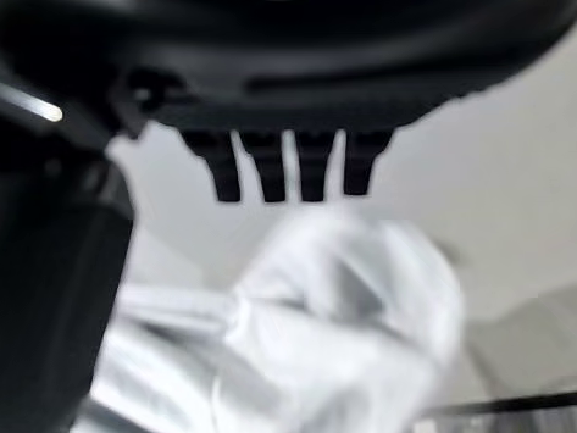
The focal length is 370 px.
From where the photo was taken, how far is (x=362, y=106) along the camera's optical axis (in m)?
0.077

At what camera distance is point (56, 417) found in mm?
72

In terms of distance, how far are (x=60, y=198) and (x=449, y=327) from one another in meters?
0.221

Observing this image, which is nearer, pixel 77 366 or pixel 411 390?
pixel 77 366

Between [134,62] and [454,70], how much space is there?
0.054 m

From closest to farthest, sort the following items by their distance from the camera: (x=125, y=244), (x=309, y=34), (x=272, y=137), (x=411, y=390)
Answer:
(x=309, y=34) → (x=125, y=244) → (x=272, y=137) → (x=411, y=390)

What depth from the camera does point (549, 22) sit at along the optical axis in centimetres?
6.1

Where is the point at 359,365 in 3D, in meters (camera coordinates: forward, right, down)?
(0.236, 0.046, 0.096)

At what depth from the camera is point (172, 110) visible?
7.0 cm

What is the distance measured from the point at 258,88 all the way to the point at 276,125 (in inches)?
0.75

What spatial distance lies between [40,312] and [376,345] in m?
0.208

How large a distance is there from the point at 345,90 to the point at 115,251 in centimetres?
5.5

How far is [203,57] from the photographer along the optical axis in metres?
0.059

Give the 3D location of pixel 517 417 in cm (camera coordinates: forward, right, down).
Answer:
(89.5, 56.9, 49.9)

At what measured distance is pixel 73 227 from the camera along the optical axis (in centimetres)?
6.3

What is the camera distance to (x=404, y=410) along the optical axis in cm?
22.5

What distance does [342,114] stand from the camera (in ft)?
0.262

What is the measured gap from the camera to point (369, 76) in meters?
0.064

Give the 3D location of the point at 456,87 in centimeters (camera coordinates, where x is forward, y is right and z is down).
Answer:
(6.9, 3.2, -2.5)

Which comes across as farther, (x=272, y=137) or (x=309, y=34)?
(x=272, y=137)

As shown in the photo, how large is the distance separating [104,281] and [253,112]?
0.148 ft

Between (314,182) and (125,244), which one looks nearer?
(125,244)

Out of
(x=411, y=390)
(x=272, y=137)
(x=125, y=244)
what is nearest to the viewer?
(x=125, y=244)
